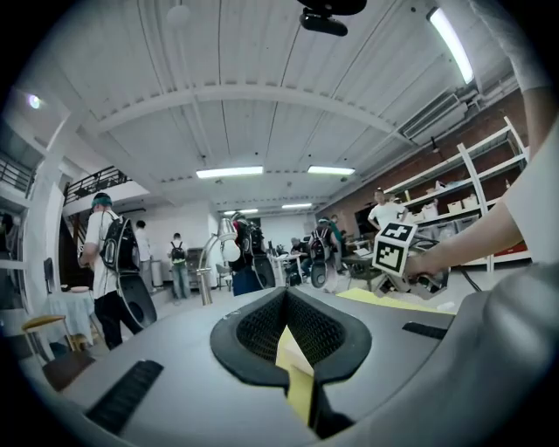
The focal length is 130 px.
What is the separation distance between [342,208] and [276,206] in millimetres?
2669

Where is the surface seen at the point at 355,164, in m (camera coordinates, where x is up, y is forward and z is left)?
(1.577, 3.198, -1.931)

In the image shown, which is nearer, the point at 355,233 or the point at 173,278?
the point at 173,278

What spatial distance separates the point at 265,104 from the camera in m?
1.437

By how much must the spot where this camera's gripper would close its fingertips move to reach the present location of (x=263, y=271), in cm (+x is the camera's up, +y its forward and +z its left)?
(-54.1, 143.0, 26.0)

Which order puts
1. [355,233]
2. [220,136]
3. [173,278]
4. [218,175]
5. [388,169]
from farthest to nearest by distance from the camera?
[355,233] > [388,169] > [173,278] > [218,175] > [220,136]

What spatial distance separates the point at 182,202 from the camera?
143.66 inches

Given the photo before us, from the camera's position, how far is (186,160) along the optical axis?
2.120m

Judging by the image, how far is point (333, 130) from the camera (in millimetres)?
2046

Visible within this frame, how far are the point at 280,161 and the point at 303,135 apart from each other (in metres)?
0.853

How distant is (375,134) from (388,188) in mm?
1710

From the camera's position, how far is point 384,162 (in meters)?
3.129

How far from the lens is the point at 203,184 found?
3128 mm

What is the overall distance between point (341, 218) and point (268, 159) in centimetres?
386.2

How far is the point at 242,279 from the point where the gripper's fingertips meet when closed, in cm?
161.2

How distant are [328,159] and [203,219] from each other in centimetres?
396.4

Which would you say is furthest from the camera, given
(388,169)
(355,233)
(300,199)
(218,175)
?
(300,199)

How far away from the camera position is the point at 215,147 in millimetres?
2019

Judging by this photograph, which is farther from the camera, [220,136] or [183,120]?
[220,136]

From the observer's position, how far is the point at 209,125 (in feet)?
5.099

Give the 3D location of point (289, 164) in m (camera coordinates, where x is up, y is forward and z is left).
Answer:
(1.382, 3.014, -0.129)

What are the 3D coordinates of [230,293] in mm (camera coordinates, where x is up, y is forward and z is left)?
(-1846, 3029, 1389)

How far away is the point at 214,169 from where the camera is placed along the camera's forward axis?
2050 millimetres

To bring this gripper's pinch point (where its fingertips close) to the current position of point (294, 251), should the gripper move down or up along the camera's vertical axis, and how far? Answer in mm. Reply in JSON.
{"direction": "down", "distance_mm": 746}

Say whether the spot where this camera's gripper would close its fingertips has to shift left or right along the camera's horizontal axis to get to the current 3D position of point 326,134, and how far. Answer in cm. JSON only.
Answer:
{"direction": "right", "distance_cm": 77.5}

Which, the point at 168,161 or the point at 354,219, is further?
the point at 354,219

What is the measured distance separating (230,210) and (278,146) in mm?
3513
